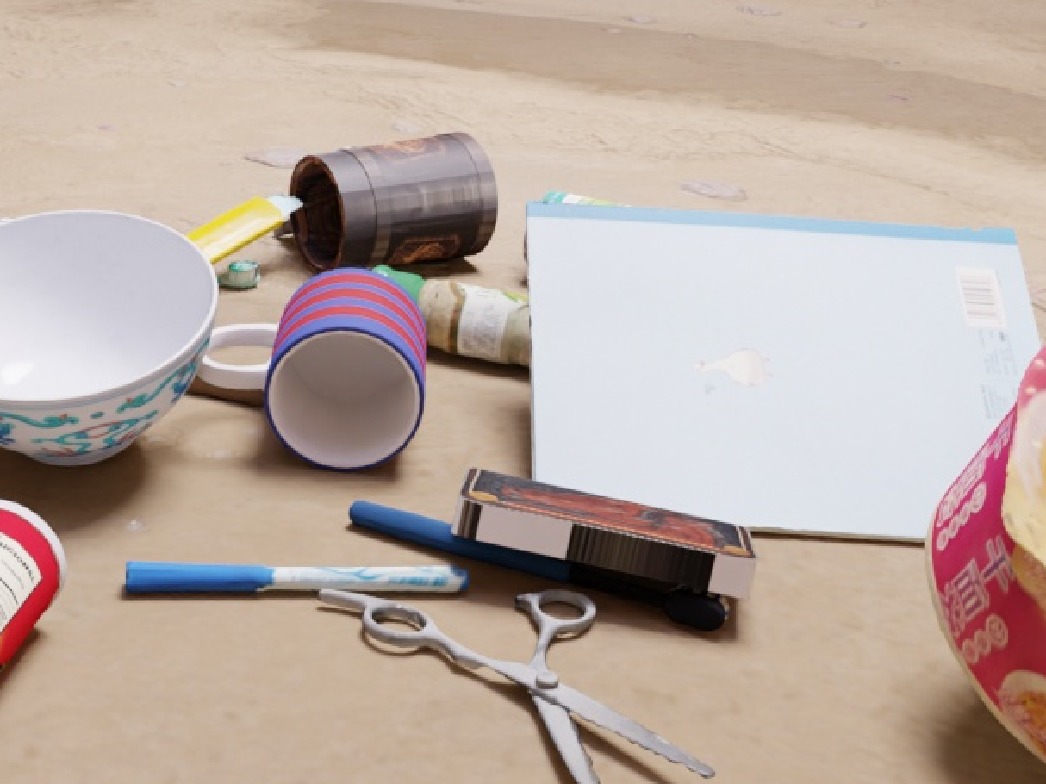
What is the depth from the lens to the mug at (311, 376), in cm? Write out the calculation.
Opposite edges: (197, 373), (426, 373)
True size across the view ≈ 11.1 cm
Apparent size = 426 − 197 = 229 px
Focal length ≈ 1580 px
Depth = focal length × true size ÷ apparent size = 1580 × 11.1 ÷ 229 = 76.6 cm
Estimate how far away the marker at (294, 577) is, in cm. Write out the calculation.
Opposite edges: (125, 577), (468, 577)
True size across the view ≈ 14.1 cm
Apparent size = 468 − 125 = 343 px
Depth = focal length × true size ÷ apparent size = 1580 × 14.1 ÷ 343 = 65.0 cm
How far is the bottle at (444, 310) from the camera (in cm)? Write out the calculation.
Opposite edges: (375, 271), (528, 303)
True size across the view ≈ 8.7 cm
Apparent size = √((528 − 375)² + (303 − 271)²) = 156 px
Depth = focal length × true size ÷ apparent size = 1580 × 8.7 ÷ 156 = 88.1 cm
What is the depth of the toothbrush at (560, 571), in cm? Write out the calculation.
Opposite edges: (347, 514), (725, 619)
True size across the view ≈ 16.6 cm
Apparent size = √((725 − 347)² + (619 − 514)²) = 392 px
Depth = focal length × true size ÷ apparent size = 1580 × 16.6 ÷ 392 = 66.9 cm
